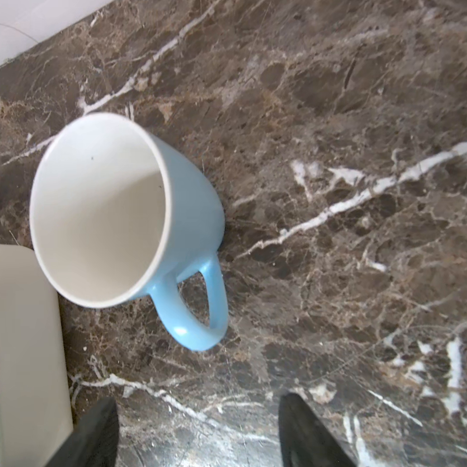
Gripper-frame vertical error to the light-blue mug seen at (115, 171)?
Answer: 1.7 inches up
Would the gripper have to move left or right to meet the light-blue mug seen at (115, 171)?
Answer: Left
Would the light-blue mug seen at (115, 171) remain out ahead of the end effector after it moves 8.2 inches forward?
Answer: No
